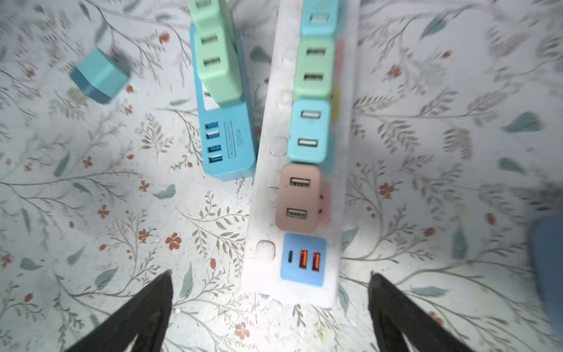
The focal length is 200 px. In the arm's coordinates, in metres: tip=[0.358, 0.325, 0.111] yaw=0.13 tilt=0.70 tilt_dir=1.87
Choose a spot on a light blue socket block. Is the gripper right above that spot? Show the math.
Light blue socket block: pixel (296, 242)
Where the gripper would land: (281, 257)
Error right in the image ≈ 0.012 m
Error up in the image ≈ 0.010 m
Image right, in the arm's axes = (cos(yaw), sin(yaw)) = (cos(0.13), sin(0.13)) = (0.992, 0.130)
Image up, in the arm's axes = (-sin(yaw), cos(yaw)) = (-0.130, 0.992)
Move = error right * image right + error up * image up = 0.012 * (0.992, 0.130) + 0.010 * (-0.130, 0.992) = (0.011, 0.011) m
Target = tip + move = (0.358, 0.325) + (0.011, 0.011) = (0.369, 0.336) m
Length of the move = sqrt(0.011^2 + 0.011^2) = 0.016 m
Lined up (within 0.02 m)? 0.016 < 0.02, so yes
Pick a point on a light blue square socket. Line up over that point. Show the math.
Light blue square socket: pixel (308, 128)
Where the gripper would land: (281, 257)
Error right in the image ≈ 0.023 m
Error up in the image ≈ 0.082 m
Image right, in the arm's axes = (cos(yaw), sin(yaw)) = (cos(0.13), sin(0.13)) = (0.992, 0.130)
Image up, in the arm's axes = (-sin(yaw), cos(yaw)) = (-0.130, 0.992)
Move = error right * image right + error up * image up = 0.023 * (0.992, 0.130) + 0.082 * (-0.130, 0.992) = (0.012, 0.084) m
Target = tip + move = (0.358, 0.325) + (0.012, 0.084) = (0.370, 0.409) m
Length of the move = sqrt(0.012^2 + 0.084^2) = 0.085 m
Lined up already (within 0.02 m)? 0.085 >= 0.02, so no
